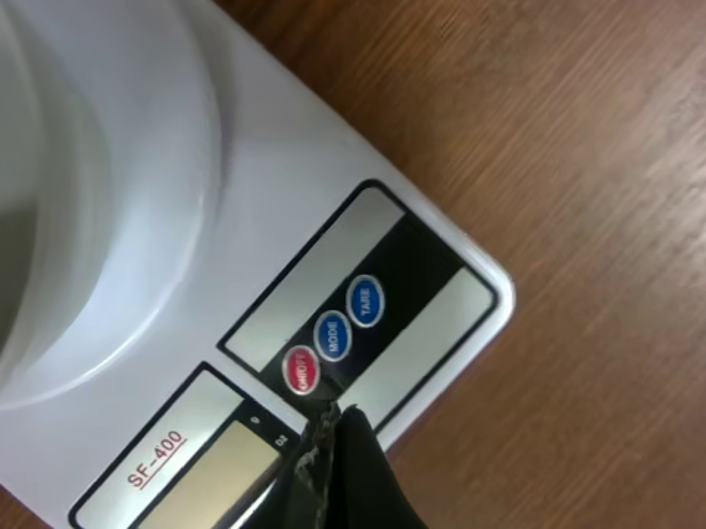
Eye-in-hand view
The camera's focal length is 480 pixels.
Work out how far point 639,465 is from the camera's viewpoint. approximately 6.5 inches
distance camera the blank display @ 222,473 approximately 5.8 inches
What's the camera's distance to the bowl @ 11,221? approximately 4.7 inches
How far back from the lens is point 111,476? approximately 5.7 inches
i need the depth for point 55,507 approximately 5.7 inches
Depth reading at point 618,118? approximately 6.1 inches
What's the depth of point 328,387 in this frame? approximately 5.7 inches
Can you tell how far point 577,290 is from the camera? approximately 6.3 inches
